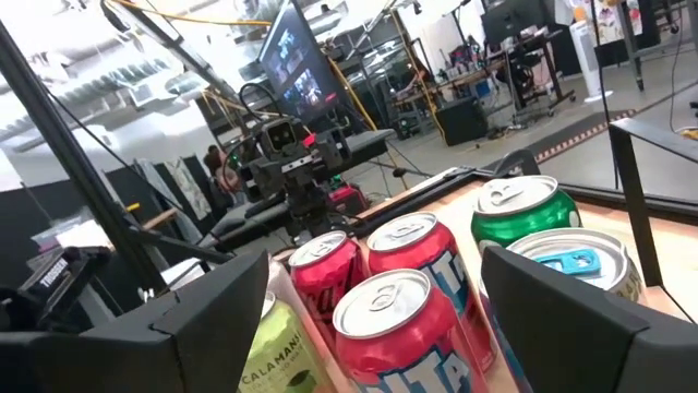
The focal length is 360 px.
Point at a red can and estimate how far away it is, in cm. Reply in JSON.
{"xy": [400, 337], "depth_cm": 15.8}
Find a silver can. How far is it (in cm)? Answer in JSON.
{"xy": [580, 251], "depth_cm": 16.0}
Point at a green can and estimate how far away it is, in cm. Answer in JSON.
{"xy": [525, 206], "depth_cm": 20.5}
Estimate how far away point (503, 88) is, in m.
4.456
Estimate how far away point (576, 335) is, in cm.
7.0
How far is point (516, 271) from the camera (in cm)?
8.9
